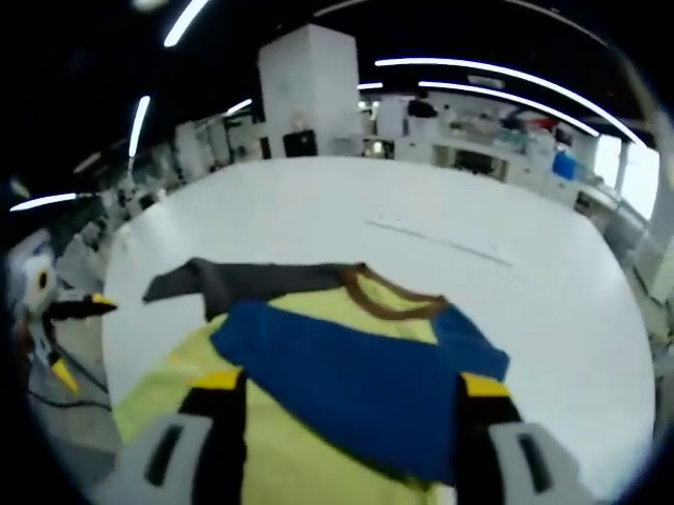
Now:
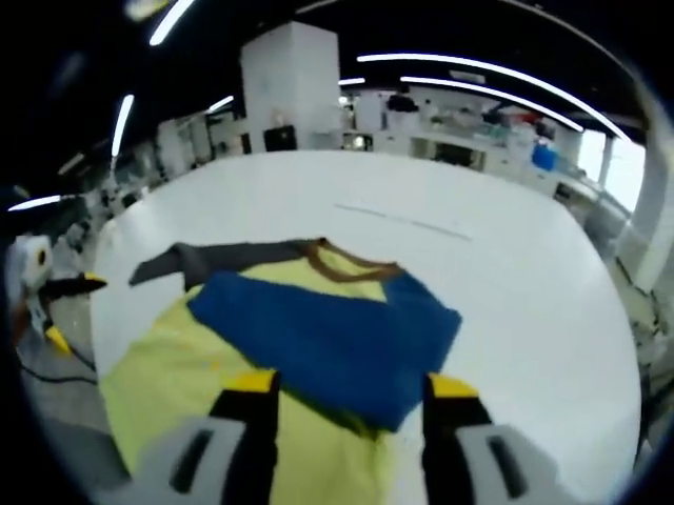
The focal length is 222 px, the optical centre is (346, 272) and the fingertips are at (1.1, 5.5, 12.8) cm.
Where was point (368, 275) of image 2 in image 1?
[415, 311]
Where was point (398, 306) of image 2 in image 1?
[448, 348]
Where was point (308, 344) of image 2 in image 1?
[354, 394]
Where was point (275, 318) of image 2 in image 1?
[315, 362]
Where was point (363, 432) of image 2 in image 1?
[414, 485]
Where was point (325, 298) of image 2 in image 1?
[371, 339]
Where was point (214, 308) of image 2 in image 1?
[241, 345]
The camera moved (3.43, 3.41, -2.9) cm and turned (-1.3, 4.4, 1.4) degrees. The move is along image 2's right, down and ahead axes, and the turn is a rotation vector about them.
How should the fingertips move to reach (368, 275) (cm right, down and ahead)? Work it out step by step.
Same point in image 1: (415, 311)
Lens distortion: too large to triangulate
Depth: about 28.4 cm
Right of the camera = (x - centre x) * depth / focal length = (368 - 346) * 28.4 / 222 = 2.8 cm
Down from the camera = (y - centre y) * depth / focal length = (275 - 272) * 28.4 / 222 = 0.4 cm
Offset = (right, down, depth) - fingertips = (2.8, 0.4, 28.4) - (1.1, 5.5, 12.8) = (1.7, -5.1, 15.6) cm
Between the fingers? no
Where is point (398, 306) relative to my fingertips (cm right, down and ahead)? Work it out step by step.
Same point in image 1: (448, 348)
Lens distortion: too large to triangulate
Depth: about 24.0 cm
Right of the camera: about 5.8 cm
Down from the camera: about 3.8 cm
Offset = (right, down, depth) - fingertips = (5.8, 3.8, 24.0) - (1.1, 5.5, 12.8) = (4.7, -1.7, 11.2) cm
Between the fingers? no
